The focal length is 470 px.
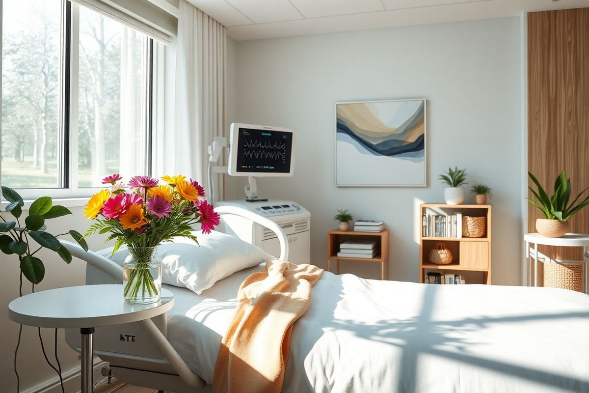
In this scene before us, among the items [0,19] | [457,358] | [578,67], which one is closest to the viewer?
[457,358]

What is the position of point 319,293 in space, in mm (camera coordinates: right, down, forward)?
(105, 408, 1995)

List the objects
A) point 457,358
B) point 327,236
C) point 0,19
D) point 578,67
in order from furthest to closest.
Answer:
point 327,236, point 578,67, point 0,19, point 457,358

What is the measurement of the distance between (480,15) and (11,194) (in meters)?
3.44

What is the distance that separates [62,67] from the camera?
102 inches

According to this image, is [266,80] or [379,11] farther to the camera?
[266,80]

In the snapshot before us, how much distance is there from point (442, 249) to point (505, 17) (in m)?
1.87

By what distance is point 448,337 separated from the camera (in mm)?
1448

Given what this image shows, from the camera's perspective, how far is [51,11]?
8.29 feet

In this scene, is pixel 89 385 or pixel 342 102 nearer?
pixel 89 385

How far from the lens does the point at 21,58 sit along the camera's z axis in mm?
2377

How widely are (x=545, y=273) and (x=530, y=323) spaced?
180 cm

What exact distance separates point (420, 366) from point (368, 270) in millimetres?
2698

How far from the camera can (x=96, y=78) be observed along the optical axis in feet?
9.48

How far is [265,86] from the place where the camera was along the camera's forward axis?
4.29m

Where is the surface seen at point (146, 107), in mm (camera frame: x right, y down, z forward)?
(-1064, -638, 3381)

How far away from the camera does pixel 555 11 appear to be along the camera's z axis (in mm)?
3496

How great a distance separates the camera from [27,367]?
2217 mm

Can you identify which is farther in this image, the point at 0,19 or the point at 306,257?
the point at 306,257

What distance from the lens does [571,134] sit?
3480mm

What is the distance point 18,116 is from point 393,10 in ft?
8.61

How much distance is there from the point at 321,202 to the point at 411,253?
882 millimetres

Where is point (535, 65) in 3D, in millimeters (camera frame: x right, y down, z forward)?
(1799, -981, 3525)
